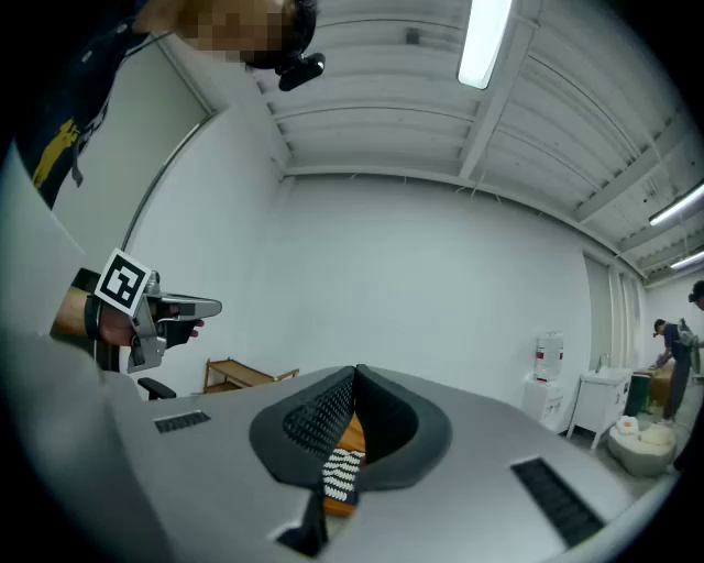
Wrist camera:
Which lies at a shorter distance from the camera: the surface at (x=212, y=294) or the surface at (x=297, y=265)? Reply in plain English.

The surface at (x=212, y=294) sits closer.

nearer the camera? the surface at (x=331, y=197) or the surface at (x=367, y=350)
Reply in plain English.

The surface at (x=367, y=350) is the nearer one.

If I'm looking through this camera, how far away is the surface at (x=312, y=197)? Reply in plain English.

Estimated at 5.9ft.

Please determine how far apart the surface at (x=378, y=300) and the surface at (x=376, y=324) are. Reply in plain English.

That's roughly 0.7ft.

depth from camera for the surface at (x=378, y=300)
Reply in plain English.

Depth: 4.7ft.

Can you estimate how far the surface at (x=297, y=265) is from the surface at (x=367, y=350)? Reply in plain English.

That's roughly 3.4ft.

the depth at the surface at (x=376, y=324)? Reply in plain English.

I'd say 4.5ft.

